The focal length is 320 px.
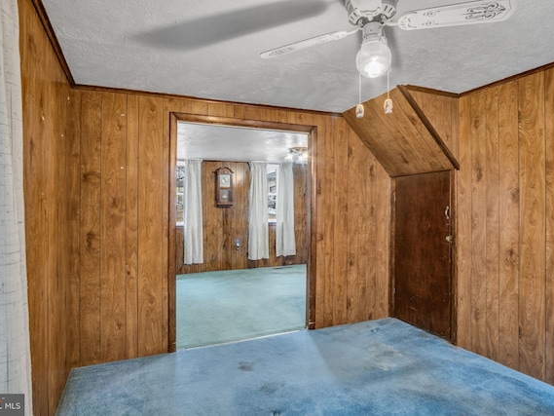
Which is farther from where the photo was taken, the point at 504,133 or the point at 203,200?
the point at 203,200

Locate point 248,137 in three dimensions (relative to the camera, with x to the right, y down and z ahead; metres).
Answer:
(-0.39, -0.95, 4.35)

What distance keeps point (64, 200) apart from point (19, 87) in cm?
146

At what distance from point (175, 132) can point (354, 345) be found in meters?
2.47

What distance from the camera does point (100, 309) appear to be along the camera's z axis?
254 cm

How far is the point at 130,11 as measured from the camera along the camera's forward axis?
62.2 inches

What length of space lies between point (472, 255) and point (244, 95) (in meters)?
2.44

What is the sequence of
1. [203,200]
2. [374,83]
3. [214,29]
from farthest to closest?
[203,200], [374,83], [214,29]

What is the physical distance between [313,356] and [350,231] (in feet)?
4.32

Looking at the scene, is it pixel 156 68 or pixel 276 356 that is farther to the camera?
pixel 276 356

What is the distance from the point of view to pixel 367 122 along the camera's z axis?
10.4 ft

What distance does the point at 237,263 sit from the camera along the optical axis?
6574 millimetres

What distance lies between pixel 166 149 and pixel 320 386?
220cm

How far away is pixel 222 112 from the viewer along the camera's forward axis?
295 cm

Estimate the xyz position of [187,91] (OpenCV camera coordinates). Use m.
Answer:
(-0.75, -0.98, 2.68)

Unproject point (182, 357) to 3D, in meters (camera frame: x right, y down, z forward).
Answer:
(-0.79, 1.24, 2.66)

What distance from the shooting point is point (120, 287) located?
8.52ft

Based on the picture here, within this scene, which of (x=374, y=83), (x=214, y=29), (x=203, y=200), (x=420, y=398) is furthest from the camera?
(x=203, y=200)

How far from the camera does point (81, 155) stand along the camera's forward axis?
251cm

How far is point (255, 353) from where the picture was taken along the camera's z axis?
274 cm

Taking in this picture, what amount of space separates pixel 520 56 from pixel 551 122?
1.76 ft

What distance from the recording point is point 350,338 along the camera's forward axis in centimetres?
304
